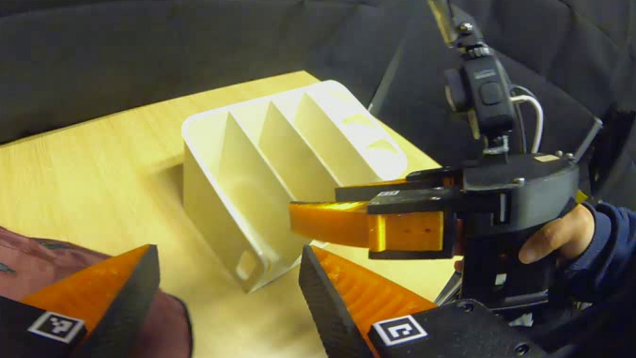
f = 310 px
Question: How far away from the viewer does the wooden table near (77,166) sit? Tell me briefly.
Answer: Somewhere near 43.1 cm.

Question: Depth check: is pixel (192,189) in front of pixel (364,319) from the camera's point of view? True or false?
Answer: false

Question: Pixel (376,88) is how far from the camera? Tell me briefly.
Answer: Roughly 120.5 cm.

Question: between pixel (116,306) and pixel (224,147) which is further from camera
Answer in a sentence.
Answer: The farther one is pixel (224,147).

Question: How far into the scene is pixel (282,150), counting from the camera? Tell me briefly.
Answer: 49.7 cm from the camera.

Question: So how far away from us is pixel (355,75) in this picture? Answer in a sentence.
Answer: The depth is 108.0 cm.

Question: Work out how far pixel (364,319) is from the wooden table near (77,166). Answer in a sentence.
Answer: It's about 57.8 cm.

